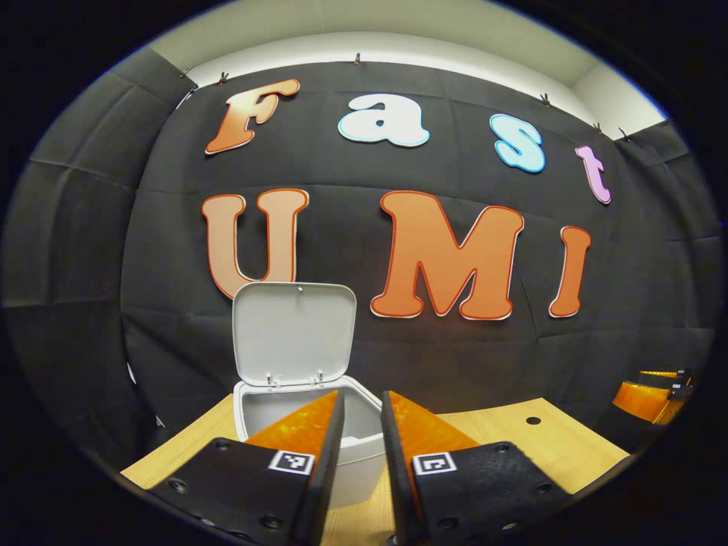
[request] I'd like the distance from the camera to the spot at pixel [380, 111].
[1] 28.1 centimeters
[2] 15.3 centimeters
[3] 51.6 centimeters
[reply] 3
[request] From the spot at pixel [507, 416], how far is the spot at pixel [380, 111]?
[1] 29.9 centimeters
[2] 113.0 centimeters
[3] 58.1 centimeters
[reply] 2
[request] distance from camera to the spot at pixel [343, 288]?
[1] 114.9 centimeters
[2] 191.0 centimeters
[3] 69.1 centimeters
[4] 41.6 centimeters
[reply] 4
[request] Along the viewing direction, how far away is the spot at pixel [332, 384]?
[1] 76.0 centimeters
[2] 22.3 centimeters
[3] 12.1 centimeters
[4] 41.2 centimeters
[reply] 4
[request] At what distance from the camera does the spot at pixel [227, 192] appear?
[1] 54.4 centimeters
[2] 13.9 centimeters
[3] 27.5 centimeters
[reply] 1
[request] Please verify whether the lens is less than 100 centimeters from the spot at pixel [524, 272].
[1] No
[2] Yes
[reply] 2
